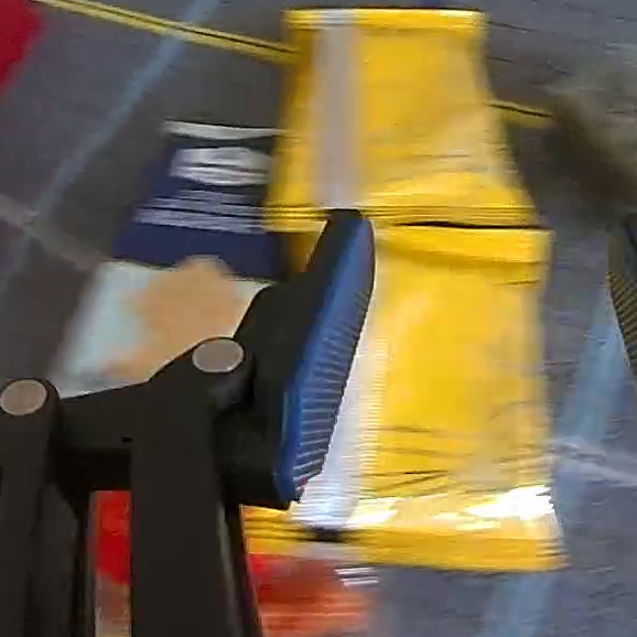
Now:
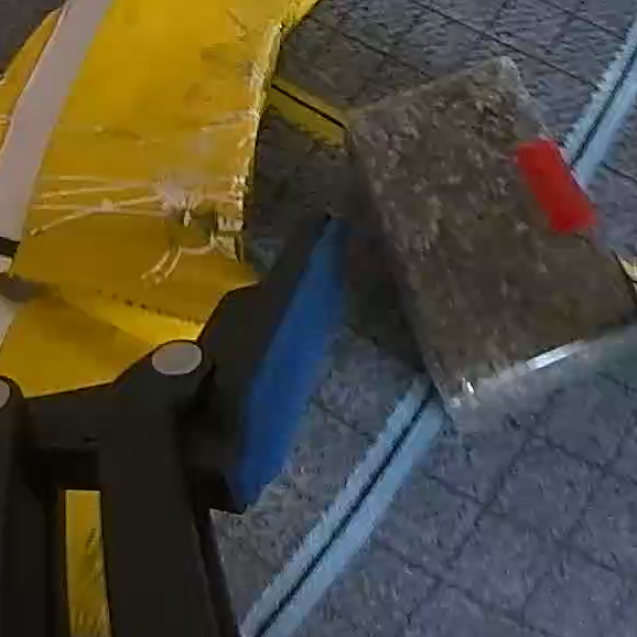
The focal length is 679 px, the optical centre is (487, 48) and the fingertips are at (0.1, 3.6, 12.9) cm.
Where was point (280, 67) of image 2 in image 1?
[484, 82]
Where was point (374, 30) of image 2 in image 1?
[526, 53]
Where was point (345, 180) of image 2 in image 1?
[546, 141]
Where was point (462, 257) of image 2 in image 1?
out of view
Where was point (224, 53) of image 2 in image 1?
[448, 76]
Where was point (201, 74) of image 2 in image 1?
[439, 91]
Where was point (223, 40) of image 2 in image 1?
[443, 68]
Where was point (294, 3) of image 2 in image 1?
[473, 43]
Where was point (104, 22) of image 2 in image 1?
[355, 71]
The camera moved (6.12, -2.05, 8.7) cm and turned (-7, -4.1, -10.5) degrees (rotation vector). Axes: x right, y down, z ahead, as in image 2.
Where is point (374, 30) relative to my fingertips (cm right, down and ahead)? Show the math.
In image 1: (526, 53)
Lens distortion: small
With the camera's turn undone = (526, 53) rotated by (7, 4.1, 10.5) degrees = (581, -18)
Disparity in x = 581 - 374 = 207 px
Pixels from centre = 581 - 487 = 94 px
Depth = (focal length * move right - pixels from centre * move ahead) / disparity = (679 * 6.12 - 94 * 8.7) / 207 = (4155.48 - 817.8) / 207 = 3337.68 / 207 = 16.1 cm
Right of the camera = (x - centre x) * depth / focal length = (374 - 487) * 16.1 / 679 = -2.7 cm
Down from the camera = (y - centre y) * depth / focal length = (30 - 48) * 16.1 / 679 = -0.4 cm
Offset = (right, down, depth) - fingertips = (-2.7, -0.4, 16.1) - (0.1, 3.6, 12.9) = (-2.8, -4.0, 3.2) cm
Between the fingers? no
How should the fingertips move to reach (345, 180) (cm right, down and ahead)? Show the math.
In image 1: (546, 141)
Lens distortion: small
With the camera's turn undone = (546, 141) rotated by (7, 4.1, 10.5) degrees = (584, 72)
Disparity in x = 584 - 345 = 239 px
Pixels from centre = 584 - 487 = 97 px
Depth = (focal length * move right - pixels from centre * move ahead) / disparity = (679 * 6.12 - 97 * 8.7) / 239 = (4155.48 - 843.9) / 239 = 3311.58 / 239 = 13.9 cm
Right of the camera = (x - centre x) * depth / focal length = (345 - 487) * 13.9 / 679 = -2.9 cm
Down from the camera = (y - centre y) * depth / focal length = (180 - 48) * 13.9 / 679 = 2.7 cm
Offset = (right, down, depth) - fingertips = (-2.9, 2.7, 13.9) - (0.1, 3.6, 12.9) = (-3.0, -0.9, 1.0) cm
Between the fingers? maybe
